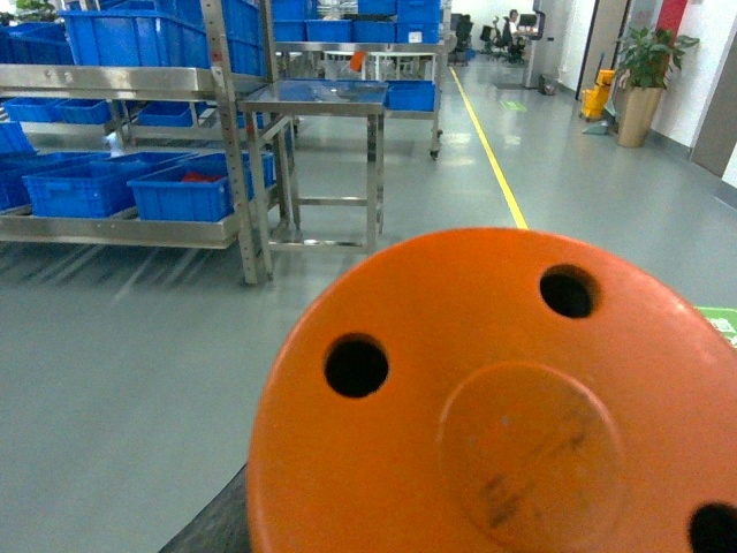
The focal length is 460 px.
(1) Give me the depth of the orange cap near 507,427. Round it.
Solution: 0.07 meters
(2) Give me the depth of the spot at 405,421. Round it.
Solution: 0.07 meters
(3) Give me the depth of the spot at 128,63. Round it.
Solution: 1.51 meters
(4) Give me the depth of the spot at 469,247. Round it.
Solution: 0.09 meters
